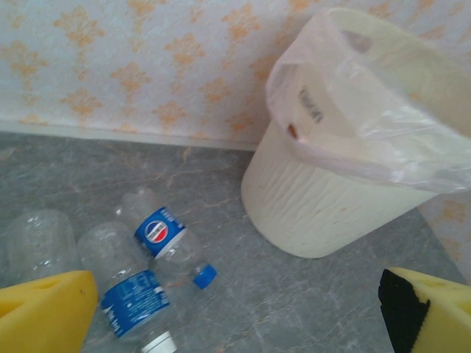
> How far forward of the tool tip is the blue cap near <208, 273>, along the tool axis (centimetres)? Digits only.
20.8
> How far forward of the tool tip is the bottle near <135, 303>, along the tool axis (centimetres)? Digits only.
13.9
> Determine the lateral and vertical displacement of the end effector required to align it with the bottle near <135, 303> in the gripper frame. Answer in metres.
left by 0.103, down by 0.174
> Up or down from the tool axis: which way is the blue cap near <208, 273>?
down
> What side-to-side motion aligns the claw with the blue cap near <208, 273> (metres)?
left by 0.034
